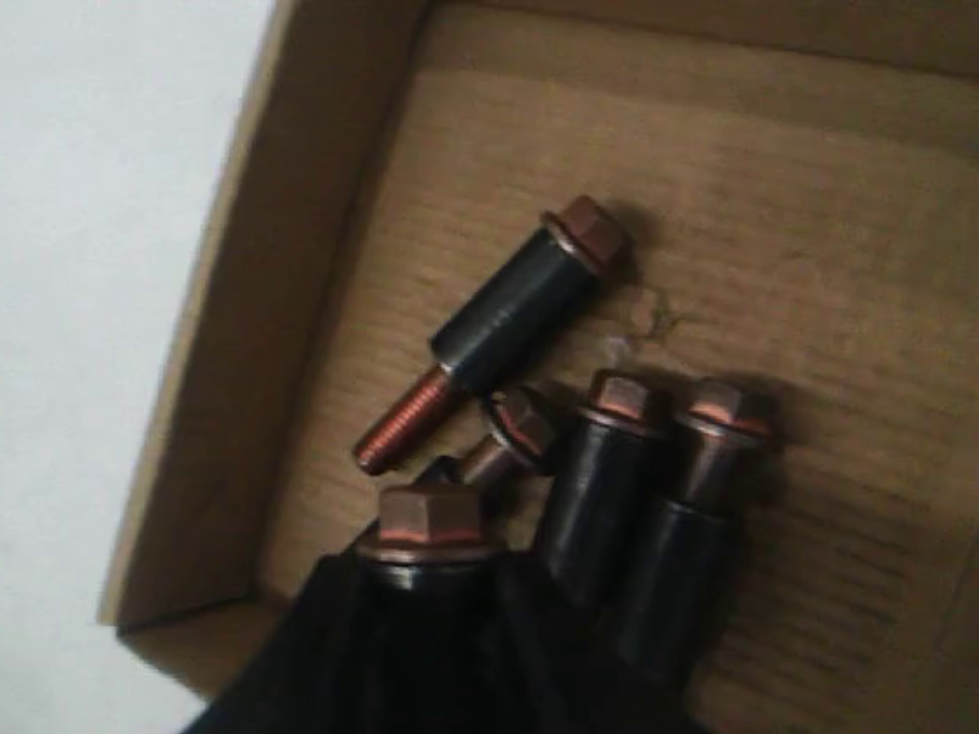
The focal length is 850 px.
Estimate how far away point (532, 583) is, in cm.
10.4
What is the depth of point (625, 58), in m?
0.175
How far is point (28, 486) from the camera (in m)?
0.239
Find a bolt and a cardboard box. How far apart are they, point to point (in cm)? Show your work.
Bolt: pixel (555, 268), depth ~ 16.2 cm
Cardboard box: pixel (783, 146), depth ~ 16.2 cm
Gap in the image plane ~ 4.9 cm
Depth gap = 16.2 - 16.2 = 0.0 cm
Straight-line distance = sqrt(gap in the image plane**2 + depth gap**2) = sqrt(4.9**2 + 0.0**2) = 4.9 cm
